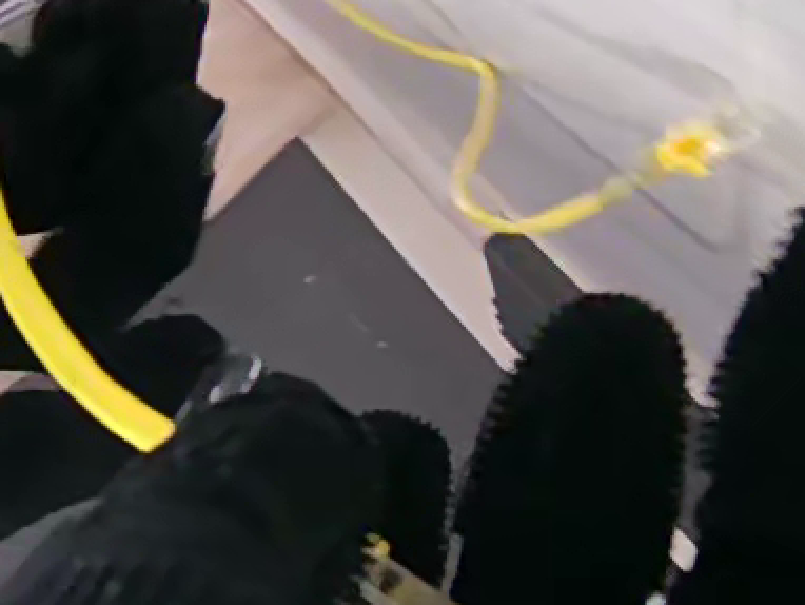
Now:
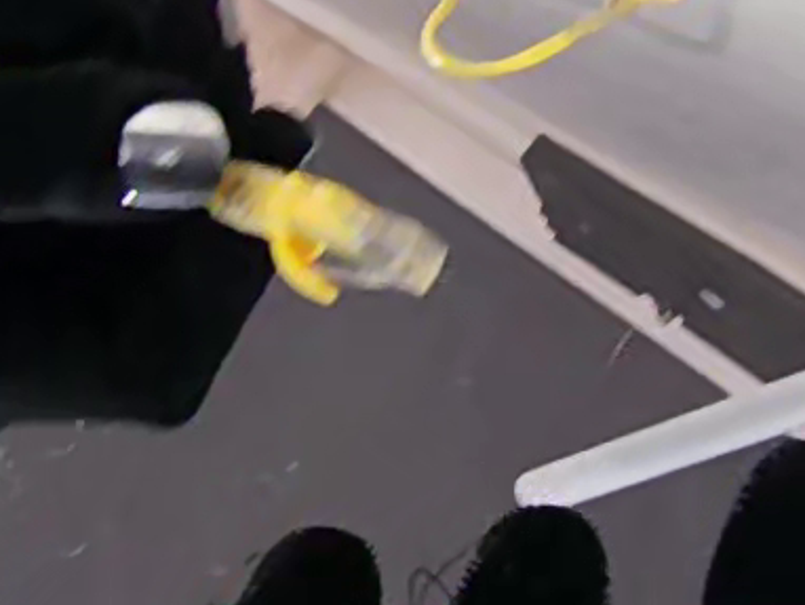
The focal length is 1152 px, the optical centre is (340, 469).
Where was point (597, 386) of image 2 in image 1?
hidden
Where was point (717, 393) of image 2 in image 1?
hidden
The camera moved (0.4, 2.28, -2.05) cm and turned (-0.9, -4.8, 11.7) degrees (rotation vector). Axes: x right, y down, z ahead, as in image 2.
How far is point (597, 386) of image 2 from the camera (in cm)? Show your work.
Match in image 1: hidden, so can't triangulate
Estimated depth: about 62.4 cm
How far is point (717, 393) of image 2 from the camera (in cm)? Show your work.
Match in image 1: hidden, so can't triangulate
Estimated depth: about 57.9 cm
